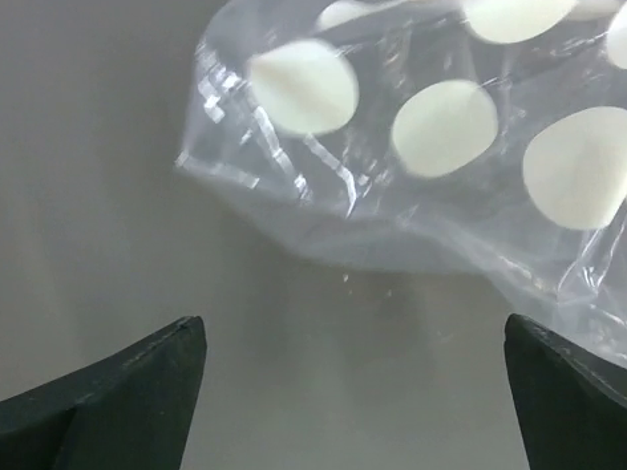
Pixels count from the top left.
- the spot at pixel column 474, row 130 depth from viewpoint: 23.6 cm
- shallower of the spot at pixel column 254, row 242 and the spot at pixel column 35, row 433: The spot at pixel column 35, row 433
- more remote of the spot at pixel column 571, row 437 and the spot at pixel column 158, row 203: The spot at pixel column 158, row 203
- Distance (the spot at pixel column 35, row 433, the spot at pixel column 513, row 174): 21.5 cm
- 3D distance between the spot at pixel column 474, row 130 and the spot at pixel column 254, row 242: 11.2 cm
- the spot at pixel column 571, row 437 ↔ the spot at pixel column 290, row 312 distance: 14.3 cm
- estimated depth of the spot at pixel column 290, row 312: 22.7 cm
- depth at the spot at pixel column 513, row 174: 23.5 cm
